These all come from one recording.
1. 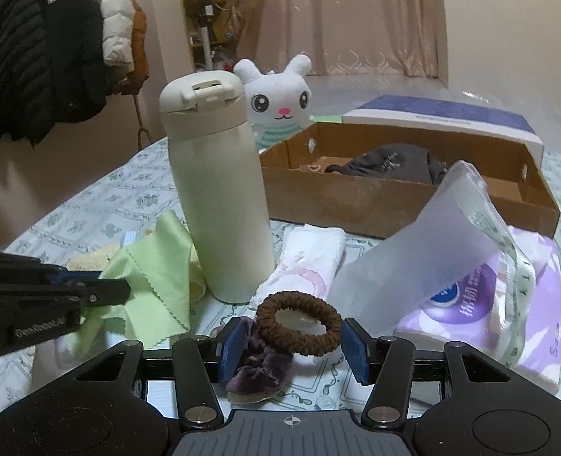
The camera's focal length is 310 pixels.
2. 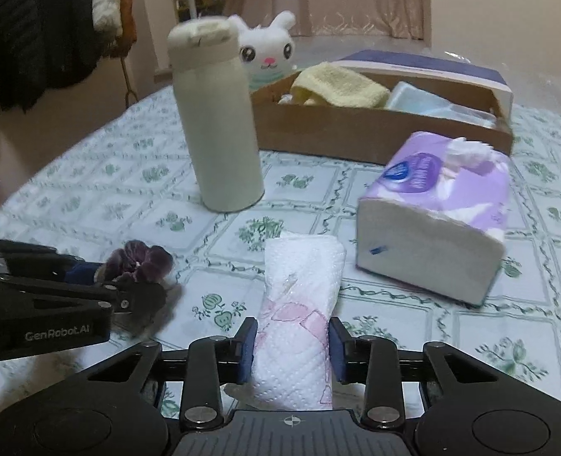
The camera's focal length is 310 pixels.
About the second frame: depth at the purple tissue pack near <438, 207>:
16.4 cm
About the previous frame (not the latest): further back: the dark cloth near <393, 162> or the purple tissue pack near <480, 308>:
the dark cloth
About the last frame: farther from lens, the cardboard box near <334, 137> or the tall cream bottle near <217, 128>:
the cardboard box
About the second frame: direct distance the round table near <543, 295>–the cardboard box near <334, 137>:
26.5 cm
